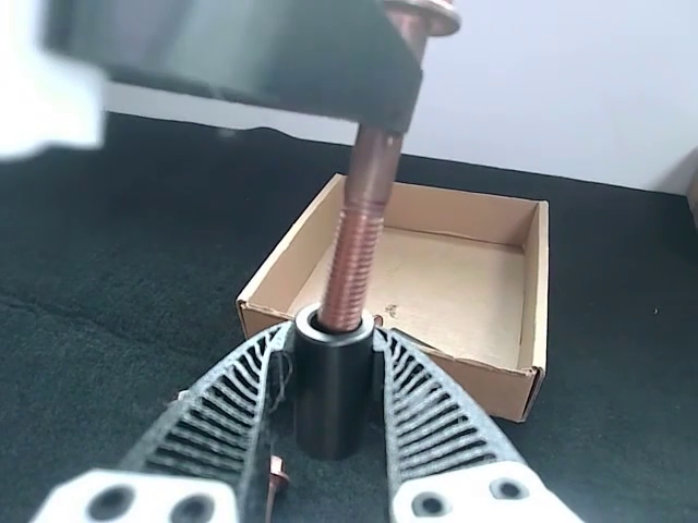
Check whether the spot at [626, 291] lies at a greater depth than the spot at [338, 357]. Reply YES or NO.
YES
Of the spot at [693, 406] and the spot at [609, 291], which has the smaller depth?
spot at [693, 406]
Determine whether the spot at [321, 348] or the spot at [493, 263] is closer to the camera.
spot at [321, 348]
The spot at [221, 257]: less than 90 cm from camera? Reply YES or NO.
YES
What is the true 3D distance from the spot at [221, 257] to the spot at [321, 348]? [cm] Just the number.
27.1
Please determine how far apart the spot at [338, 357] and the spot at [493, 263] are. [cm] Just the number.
25.9
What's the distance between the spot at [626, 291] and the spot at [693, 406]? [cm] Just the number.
9.0
